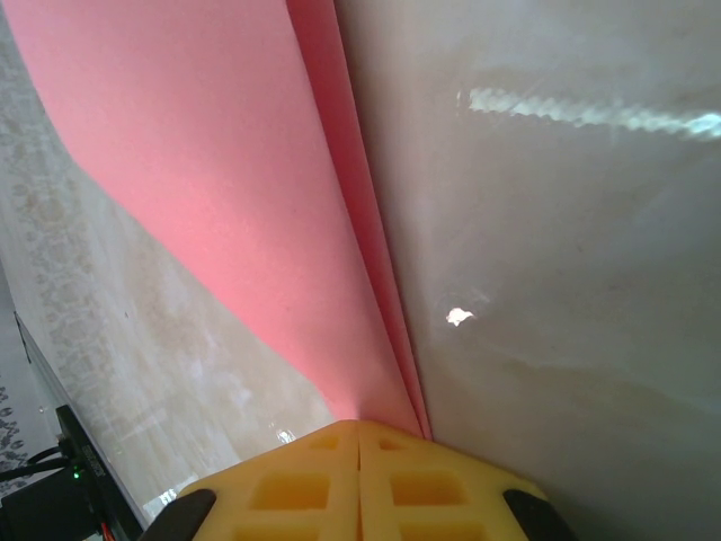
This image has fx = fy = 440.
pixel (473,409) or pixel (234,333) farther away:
Pixel (234,333).
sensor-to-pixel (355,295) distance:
8.0 cm.
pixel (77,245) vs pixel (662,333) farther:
Pixel (77,245).
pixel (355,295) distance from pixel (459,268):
2.2 cm.
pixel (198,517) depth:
5.7 cm.
